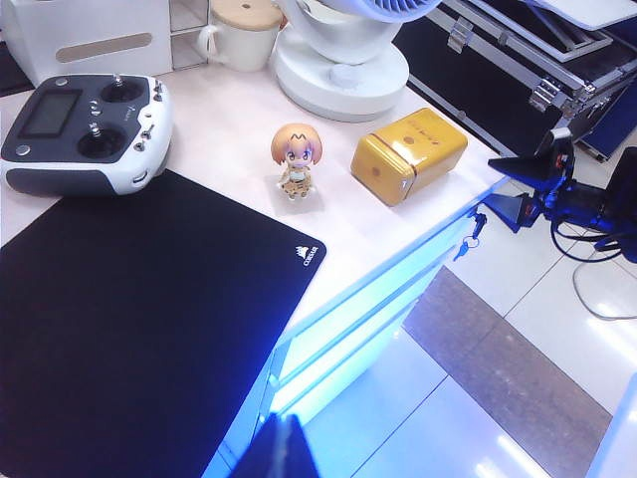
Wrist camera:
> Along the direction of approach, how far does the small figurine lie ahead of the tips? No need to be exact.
398 mm.
